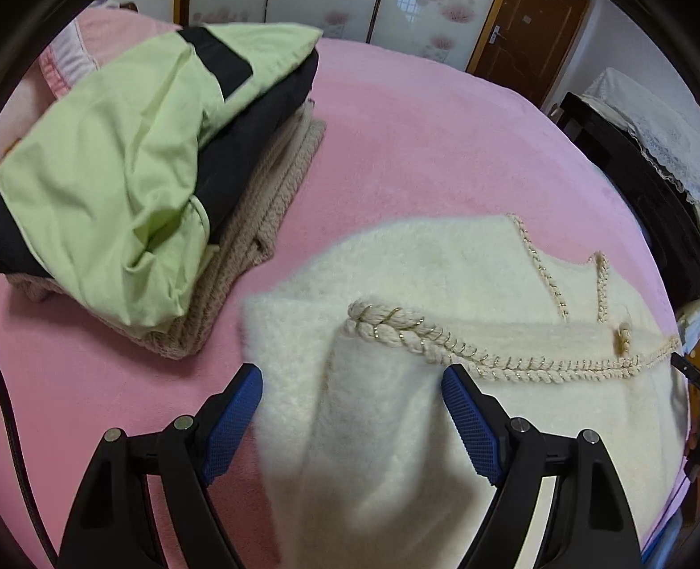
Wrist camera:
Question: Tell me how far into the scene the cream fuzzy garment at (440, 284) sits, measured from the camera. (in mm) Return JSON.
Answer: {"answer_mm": 167}

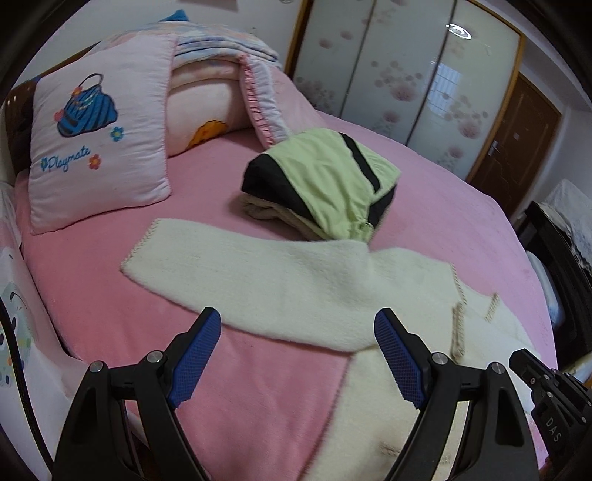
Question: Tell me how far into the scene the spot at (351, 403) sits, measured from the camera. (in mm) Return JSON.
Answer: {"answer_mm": 232}

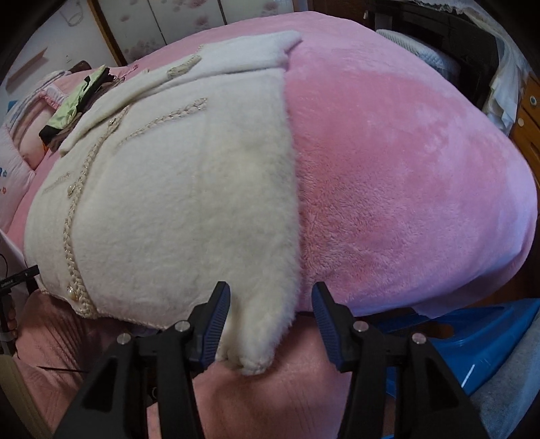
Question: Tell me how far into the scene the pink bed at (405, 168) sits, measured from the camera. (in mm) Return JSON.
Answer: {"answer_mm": 112}

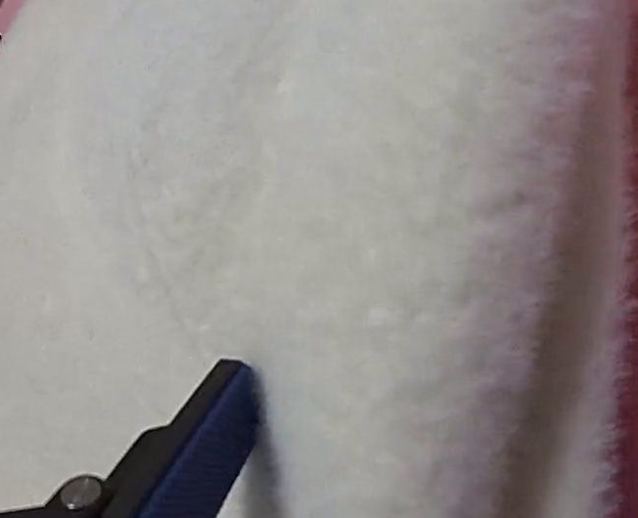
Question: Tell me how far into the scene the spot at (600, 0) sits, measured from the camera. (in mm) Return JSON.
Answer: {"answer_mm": 100}

